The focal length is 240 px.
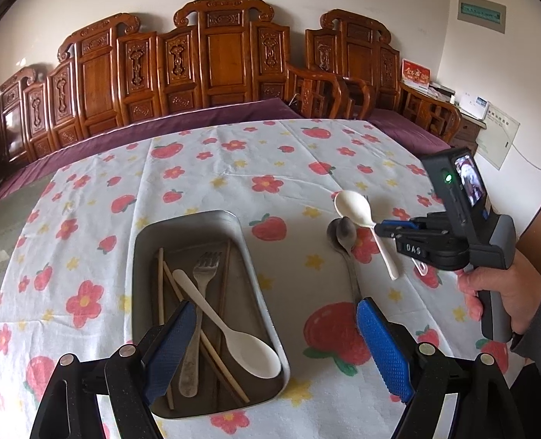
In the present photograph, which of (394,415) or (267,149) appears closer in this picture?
(394,415)

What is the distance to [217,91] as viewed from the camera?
1090 mm

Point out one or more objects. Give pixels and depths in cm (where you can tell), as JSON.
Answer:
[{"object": "white spoon", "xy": [236, 335], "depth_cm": 20.8}, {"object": "metal tray", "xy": [254, 287]}, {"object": "metal fork", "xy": [201, 281], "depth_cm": 23.8}]

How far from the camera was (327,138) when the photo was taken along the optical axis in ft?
1.88

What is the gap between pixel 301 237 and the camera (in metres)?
0.32

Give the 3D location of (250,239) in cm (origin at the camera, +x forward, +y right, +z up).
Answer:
(31.4, -2.6, -2.6)

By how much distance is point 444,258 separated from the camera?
0.17 metres

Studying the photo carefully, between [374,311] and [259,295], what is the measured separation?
0.417 feet

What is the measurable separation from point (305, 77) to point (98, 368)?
1141 millimetres

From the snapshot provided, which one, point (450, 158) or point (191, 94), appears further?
point (191, 94)

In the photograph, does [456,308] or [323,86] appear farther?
[323,86]

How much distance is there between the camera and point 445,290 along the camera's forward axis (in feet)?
0.84

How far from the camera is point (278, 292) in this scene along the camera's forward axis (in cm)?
25.7

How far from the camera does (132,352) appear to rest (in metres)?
0.07

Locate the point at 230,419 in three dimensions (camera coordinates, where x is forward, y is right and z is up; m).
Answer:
(0.153, -0.038, -0.178)

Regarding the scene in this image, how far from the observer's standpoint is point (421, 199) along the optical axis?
0.41 meters

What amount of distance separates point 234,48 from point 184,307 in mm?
1300

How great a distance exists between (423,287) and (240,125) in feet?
1.87
